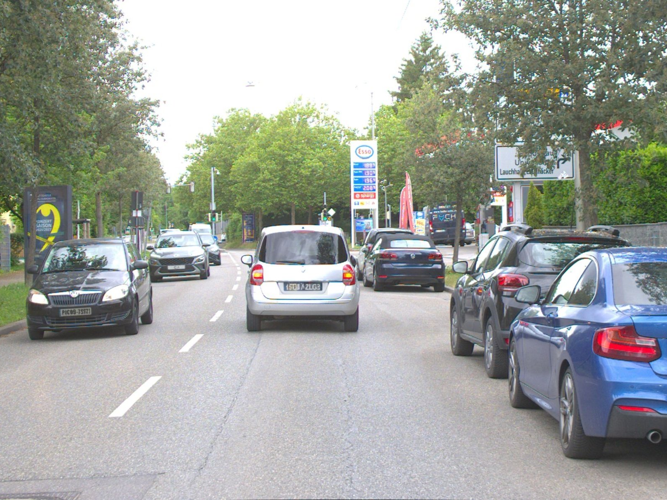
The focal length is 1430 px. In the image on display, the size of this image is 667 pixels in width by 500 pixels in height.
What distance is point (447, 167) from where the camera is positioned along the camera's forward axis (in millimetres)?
42128

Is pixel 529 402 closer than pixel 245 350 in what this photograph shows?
Yes

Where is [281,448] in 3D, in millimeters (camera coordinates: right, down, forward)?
(-361, 1361, 9888)

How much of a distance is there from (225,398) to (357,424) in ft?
6.13

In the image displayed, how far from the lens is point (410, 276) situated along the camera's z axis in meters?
34.7

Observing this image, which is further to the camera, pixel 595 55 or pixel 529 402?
pixel 595 55

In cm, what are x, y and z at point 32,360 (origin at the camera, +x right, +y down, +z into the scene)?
(-374, 136, 1779)

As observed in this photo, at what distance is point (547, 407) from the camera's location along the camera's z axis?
1127cm

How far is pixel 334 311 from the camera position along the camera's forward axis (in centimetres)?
1993

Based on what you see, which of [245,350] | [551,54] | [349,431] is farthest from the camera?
[551,54]

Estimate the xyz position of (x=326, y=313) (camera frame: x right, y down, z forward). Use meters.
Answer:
(-0.10, 0.89, 19.98)

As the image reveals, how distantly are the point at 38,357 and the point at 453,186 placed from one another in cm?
2482

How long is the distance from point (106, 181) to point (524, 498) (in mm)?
33400

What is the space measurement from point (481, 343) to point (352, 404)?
14.7 ft

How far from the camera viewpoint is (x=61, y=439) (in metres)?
10.7

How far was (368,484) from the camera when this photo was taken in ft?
28.3

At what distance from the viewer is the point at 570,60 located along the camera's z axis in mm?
21556

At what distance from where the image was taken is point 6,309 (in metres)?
26.1

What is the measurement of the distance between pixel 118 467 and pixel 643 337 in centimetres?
344

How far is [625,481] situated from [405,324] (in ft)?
46.2

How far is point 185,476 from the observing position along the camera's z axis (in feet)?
29.3

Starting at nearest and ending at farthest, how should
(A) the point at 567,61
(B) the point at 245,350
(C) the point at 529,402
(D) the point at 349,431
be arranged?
(D) the point at 349,431, (C) the point at 529,402, (B) the point at 245,350, (A) the point at 567,61

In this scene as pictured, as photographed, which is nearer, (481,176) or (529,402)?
(529,402)
